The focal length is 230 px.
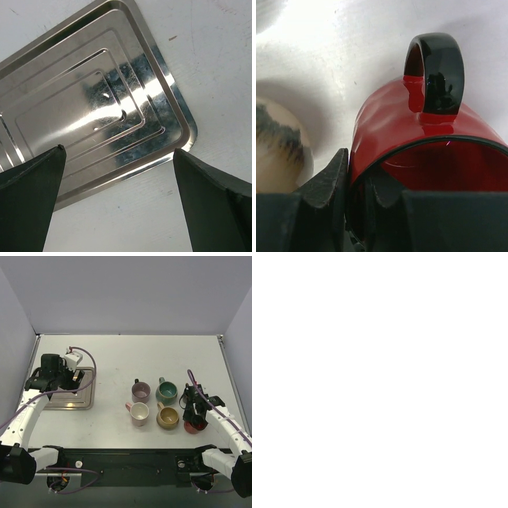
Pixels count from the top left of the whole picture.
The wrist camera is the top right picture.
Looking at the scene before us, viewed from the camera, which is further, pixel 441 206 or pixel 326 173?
pixel 326 173

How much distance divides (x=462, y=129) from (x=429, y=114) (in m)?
0.02

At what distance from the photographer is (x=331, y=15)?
0.15 meters

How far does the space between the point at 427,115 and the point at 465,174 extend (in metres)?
0.07

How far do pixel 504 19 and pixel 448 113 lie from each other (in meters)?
0.10

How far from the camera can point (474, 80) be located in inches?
6.88

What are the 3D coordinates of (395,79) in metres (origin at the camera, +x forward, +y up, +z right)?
(0.170, 0.035, 0.010)

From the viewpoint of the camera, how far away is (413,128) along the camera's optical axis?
10.3 centimetres

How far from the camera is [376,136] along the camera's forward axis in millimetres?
112

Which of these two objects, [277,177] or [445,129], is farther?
[277,177]

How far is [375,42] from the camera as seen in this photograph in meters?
0.16

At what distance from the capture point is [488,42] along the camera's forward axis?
0.16 meters

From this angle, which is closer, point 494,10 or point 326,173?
point 326,173

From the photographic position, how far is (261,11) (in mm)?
145

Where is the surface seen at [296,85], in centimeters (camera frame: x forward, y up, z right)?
(17.1, 3.1, -6.6)

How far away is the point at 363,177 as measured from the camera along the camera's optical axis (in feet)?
0.32

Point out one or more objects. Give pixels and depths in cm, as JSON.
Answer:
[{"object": "red mug", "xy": [419, 126], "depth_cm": 10.3}]

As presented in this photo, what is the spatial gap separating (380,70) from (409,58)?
3.0 cm
